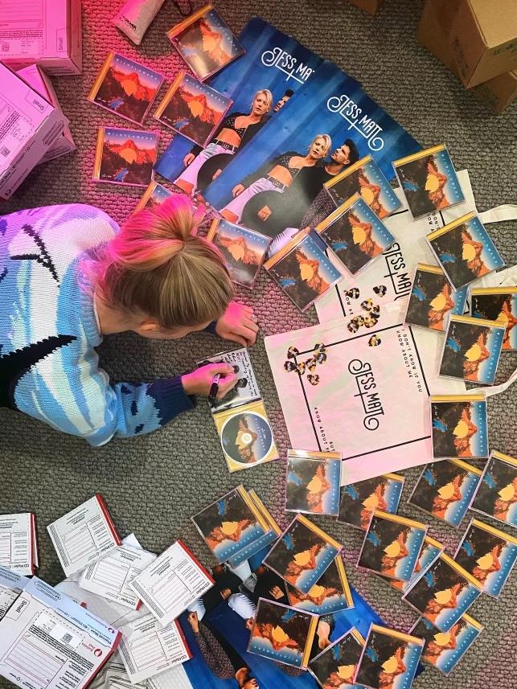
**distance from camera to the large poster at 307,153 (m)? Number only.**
1.90

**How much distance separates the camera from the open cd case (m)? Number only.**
1.91

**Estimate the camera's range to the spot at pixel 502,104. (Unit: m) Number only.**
1.84

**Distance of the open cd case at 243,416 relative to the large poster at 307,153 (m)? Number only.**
0.62

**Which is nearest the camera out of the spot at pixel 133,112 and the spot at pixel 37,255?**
spot at pixel 37,255

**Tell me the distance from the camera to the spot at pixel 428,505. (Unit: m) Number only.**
1.88

